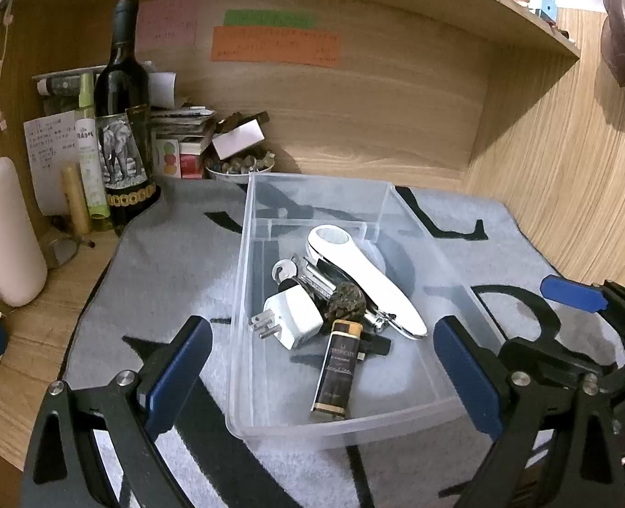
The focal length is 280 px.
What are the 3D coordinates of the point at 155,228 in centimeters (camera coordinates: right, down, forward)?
(-18.7, -2.8, 30.1)

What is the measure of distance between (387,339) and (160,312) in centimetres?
19.4

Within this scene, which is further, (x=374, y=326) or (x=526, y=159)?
(x=526, y=159)

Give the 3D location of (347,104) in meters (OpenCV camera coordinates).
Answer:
(0.055, -0.243, 0.414)

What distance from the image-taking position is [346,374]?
0.186m

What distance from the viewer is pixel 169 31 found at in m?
0.300

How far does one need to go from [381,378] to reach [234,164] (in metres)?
0.329

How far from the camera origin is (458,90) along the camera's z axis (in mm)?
417

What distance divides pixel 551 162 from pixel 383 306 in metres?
0.380

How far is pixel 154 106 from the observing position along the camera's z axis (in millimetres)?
298

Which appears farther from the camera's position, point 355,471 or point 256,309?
point 256,309

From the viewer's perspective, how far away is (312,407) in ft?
0.545

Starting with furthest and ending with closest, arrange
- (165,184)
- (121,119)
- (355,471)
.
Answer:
(165,184), (121,119), (355,471)

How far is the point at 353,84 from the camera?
393 millimetres

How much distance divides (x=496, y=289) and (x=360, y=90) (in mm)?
361

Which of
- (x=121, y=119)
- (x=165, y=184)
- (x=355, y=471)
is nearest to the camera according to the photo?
(x=355, y=471)

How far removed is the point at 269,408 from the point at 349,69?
17.97 inches

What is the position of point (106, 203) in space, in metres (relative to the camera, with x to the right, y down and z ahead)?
(-0.268, -0.061, 0.291)

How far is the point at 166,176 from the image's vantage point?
347mm

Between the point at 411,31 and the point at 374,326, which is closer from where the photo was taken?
the point at 374,326

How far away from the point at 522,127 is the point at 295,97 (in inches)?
15.69

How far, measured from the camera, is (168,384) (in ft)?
0.239

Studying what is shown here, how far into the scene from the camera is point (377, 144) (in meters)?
0.469
